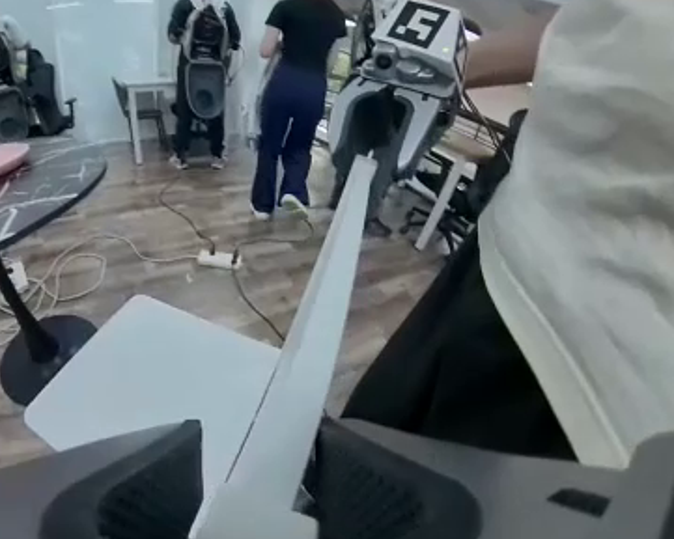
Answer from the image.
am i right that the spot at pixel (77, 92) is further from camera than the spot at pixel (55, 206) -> yes
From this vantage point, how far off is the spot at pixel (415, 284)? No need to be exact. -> 1.8m
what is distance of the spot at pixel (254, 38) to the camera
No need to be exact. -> 3.1m
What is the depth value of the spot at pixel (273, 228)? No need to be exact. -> 1.8m
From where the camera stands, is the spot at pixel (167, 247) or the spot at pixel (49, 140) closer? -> the spot at pixel (49, 140)
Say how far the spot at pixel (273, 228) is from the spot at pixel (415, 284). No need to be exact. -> 1.0m
